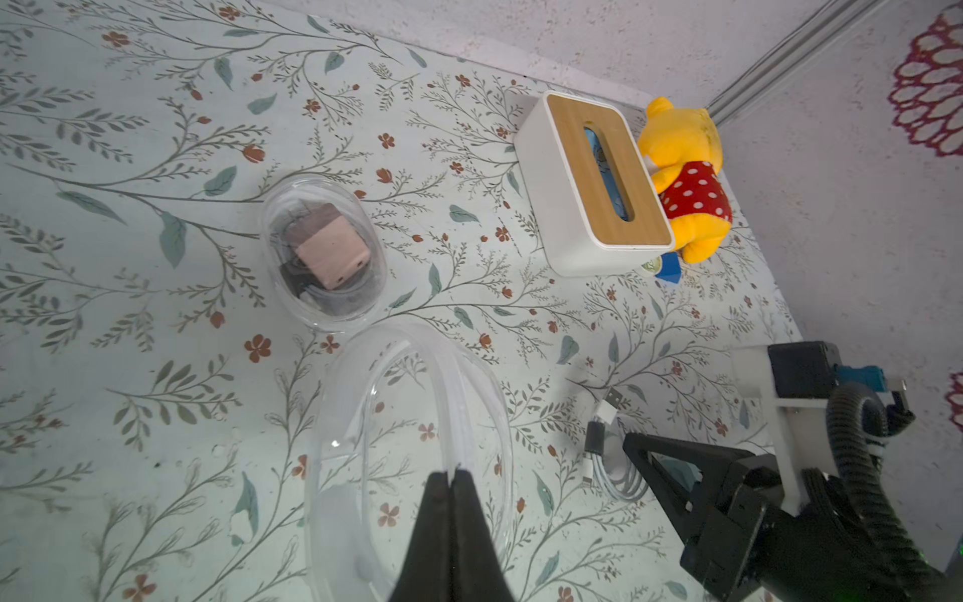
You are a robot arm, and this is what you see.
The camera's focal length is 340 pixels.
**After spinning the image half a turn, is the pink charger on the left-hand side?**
no

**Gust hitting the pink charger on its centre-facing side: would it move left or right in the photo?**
left

